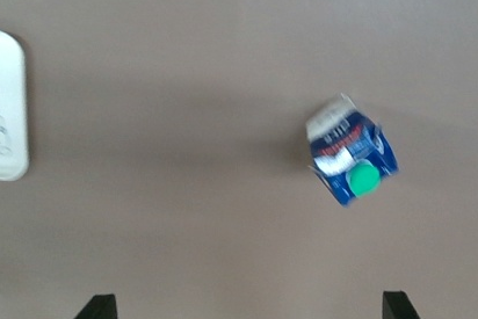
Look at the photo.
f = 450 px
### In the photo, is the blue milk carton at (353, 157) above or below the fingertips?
Above.

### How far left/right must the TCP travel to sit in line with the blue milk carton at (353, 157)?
Right 8.8 cm.

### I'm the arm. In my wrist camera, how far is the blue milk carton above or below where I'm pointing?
Up 0.4 cm.

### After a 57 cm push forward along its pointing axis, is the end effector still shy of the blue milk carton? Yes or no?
No.

